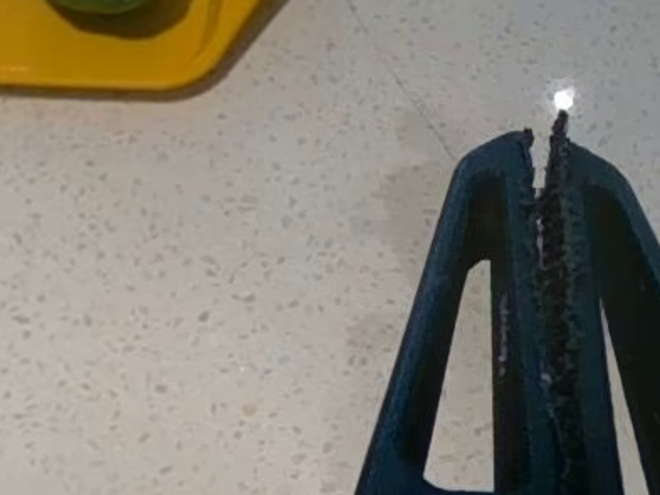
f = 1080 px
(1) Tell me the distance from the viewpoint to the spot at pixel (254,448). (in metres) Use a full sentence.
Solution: The range from the camera to the spot at pixel (254,448) is 0.354 m.
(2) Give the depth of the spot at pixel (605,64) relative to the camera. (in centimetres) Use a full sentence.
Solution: The spot at pixel (605,64) lies at roughly 42.3 cm from the camera.
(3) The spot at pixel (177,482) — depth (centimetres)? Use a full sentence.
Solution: The spot at pixel (177,482) lies at roughly 34.9 cm from the camera.
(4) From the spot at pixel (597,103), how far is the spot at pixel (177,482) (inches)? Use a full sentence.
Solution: A straight line from the spot at pixel (597,103) to the spot at pixel (177,482) would be 8.2 in long.
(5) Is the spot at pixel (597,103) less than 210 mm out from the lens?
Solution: Nope.
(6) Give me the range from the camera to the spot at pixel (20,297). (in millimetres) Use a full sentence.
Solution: The spot at pixel (20,297) appears at a camera distance of 383 mm.
